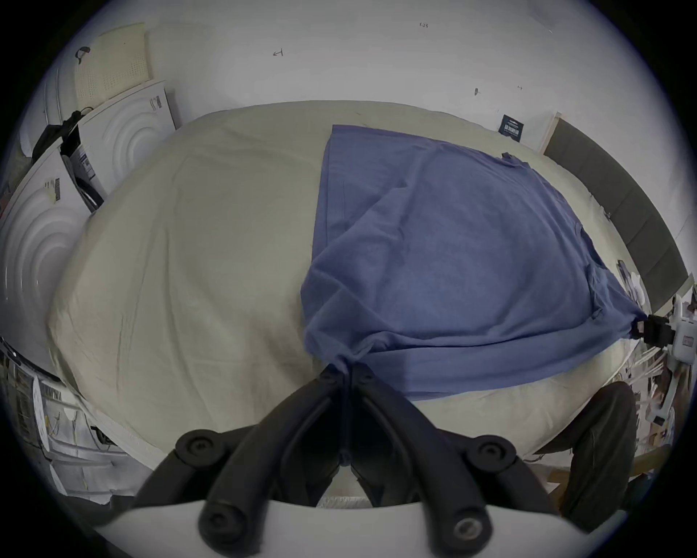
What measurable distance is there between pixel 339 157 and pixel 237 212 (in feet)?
0.571

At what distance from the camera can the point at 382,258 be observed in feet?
0.636

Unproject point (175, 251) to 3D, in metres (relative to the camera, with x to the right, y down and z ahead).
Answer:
(-0.206, -0.034, 0.187)

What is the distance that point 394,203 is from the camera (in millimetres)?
222

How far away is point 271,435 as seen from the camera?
51 millimetres

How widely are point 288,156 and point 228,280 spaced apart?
240mm

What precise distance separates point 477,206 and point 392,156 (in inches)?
6.12

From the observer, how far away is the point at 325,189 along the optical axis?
0.790 feet

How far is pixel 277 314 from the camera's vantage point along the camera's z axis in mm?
159

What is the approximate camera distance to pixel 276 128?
38.9 cm

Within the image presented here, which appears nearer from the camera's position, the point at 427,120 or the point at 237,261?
the point at 237,261

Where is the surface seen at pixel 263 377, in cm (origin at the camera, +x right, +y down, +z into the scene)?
(-6.4, 7.3, 13.5)

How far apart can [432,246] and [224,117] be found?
0.950 metres

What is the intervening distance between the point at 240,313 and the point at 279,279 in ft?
0.147

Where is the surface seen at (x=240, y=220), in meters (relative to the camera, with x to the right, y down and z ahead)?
(-0.125, -0.068, 0.210)

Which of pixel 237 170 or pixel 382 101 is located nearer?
pixel 237 170

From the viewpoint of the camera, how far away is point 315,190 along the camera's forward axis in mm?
239

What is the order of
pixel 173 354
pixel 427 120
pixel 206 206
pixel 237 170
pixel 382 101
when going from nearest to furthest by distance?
pixel 173 354 < pixel 206 206 < pixel 237 170 < pixel 427 120 < pixel 382 101

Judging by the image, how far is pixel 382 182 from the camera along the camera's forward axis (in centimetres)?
25.2

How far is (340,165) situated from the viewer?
271 mm

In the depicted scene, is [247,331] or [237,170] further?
[237,170]

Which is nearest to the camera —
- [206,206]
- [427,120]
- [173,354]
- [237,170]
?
[173,354]

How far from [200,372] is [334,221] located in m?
0.193
